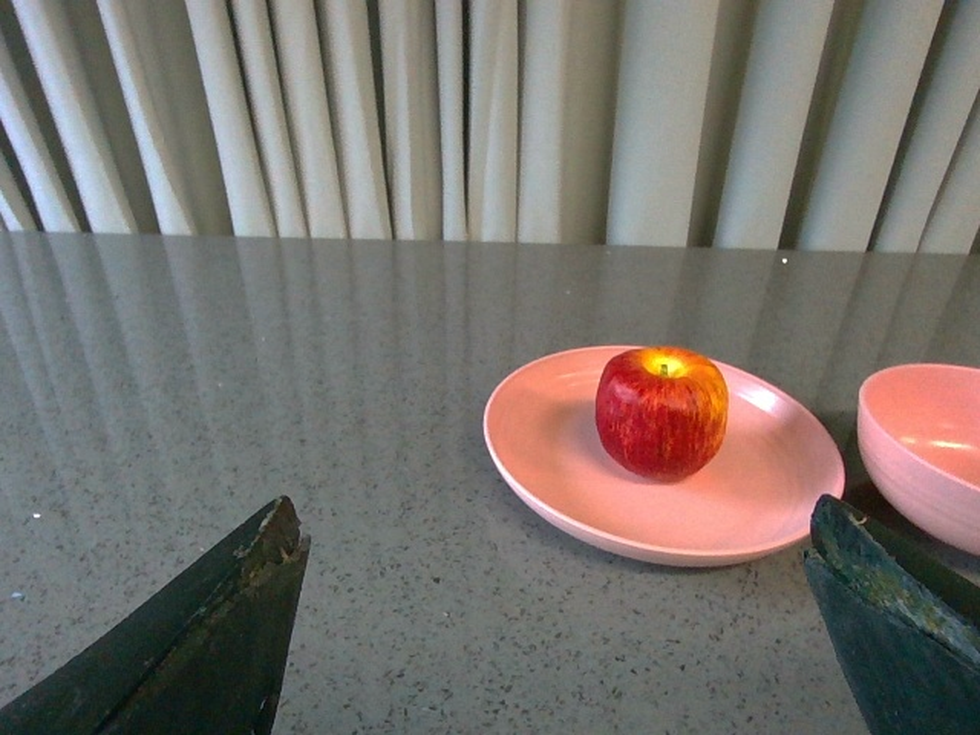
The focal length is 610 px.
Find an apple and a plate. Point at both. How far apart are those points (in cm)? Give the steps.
Apple: pixel (662, 397), depth ≈ 30.3 cm
Plate: pixel (743, 509), depth ≈ 31.8 cm
Gap across the image ≈ 7.5 cm
Depth gap = 31.8 - 30.3 = 1.5 cm
Distance = √(gap across the image² + depth gap²) = √(7.5² + 1.5²) = 7.6 cm
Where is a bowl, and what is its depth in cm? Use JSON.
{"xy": [916, 409], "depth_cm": 35.6}
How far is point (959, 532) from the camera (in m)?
0.27
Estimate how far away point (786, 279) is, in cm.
64.1
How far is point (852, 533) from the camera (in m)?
0.09
